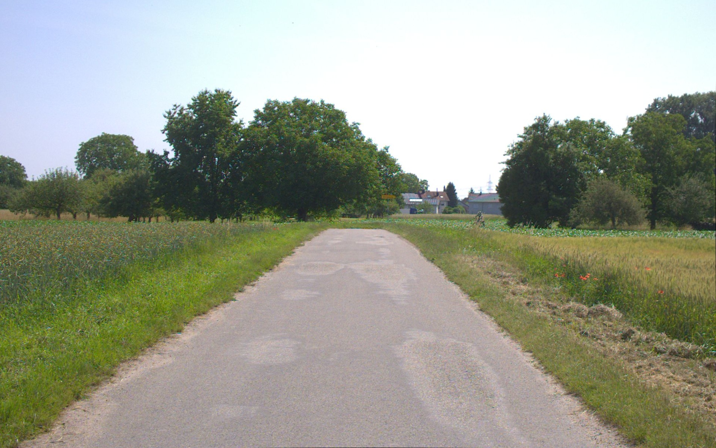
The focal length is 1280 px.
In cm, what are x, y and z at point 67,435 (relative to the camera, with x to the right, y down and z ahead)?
(-192, 143, 853)

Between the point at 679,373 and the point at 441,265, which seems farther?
the point at 441,265

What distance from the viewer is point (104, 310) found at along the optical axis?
15660 mm

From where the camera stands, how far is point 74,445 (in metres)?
8.19

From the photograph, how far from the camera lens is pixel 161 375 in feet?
37.4

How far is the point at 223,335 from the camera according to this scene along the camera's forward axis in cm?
1466

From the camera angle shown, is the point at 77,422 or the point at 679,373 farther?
the point at 679,373

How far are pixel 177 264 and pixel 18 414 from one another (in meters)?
15.9

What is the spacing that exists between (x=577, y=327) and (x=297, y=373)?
4.85m

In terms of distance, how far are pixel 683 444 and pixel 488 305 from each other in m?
11.0

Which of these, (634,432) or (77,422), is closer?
(634,432)

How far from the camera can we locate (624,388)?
33.1ft

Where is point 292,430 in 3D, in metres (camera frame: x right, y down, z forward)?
(-0.42, 1.40, 8.58)

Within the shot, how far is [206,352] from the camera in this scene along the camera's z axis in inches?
511

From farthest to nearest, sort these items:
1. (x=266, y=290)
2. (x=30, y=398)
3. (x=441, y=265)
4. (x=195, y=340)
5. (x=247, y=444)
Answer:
(x=441, y=265), (x=266, y=290), (x=195, y=340), (x=30, y=398), (x=247, y=444)

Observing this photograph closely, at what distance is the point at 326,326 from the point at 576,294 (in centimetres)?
570

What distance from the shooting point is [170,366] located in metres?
12.0

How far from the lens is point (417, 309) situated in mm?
18058

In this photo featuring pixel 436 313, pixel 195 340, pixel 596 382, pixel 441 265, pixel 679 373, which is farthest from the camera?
pixel 441 265

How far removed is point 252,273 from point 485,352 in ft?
36.1

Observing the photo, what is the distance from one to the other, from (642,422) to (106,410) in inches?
154

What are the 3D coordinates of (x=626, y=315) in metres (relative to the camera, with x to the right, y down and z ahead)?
(3.39, 1.20, 16.00)

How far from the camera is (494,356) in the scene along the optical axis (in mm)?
12881
